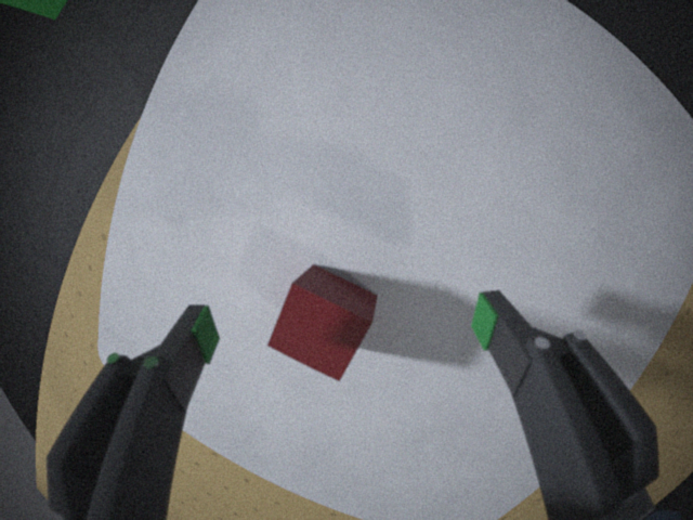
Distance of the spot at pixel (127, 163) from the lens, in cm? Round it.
It's 16 cm away.
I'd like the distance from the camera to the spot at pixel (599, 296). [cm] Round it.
I'd say 13 cm.
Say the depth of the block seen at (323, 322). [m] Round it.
Maybe 0.12 m.
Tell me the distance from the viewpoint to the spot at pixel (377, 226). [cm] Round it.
The spot at pixel (377, 226) sits about 14 cm away.
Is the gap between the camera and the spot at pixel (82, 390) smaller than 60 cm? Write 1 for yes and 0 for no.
1
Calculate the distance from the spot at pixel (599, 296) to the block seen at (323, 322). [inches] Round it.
6 in
